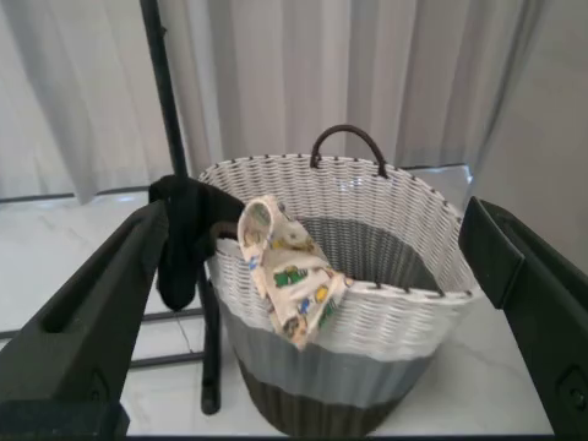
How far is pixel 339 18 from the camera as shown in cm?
130.6

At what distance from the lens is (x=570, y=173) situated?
3.373 ft

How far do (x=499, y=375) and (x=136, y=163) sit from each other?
4.516 ft

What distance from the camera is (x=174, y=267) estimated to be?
1.821 feet

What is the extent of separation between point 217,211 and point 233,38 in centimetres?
95.9

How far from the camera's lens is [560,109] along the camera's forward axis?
1.06 m

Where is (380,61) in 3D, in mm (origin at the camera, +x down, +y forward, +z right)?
(-561, 1405, 304)

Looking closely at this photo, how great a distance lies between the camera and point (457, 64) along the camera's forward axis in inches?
57.43

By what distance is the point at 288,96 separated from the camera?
1.45 meters

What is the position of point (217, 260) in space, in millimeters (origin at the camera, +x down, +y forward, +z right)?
(57, 564, -110)

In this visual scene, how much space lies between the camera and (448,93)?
1.52 meters

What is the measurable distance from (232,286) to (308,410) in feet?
0.91

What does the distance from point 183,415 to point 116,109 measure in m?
1.10

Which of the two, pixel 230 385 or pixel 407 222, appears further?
pixel 230 385

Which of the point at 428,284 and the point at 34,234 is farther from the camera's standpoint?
the point at 34,234

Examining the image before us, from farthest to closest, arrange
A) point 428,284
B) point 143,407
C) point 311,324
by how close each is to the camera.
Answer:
point 143,407
point 428,284
point 311,324

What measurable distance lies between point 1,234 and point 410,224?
137.5 centimetres

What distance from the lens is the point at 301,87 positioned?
1.44 metres

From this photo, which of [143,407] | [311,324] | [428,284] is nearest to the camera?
[311,324]

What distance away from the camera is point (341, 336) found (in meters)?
0.54

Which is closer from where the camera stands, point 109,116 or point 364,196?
point 364,196

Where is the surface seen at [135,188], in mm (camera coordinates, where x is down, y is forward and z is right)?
(-129, 1557, -632)

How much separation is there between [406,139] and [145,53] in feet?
3.35
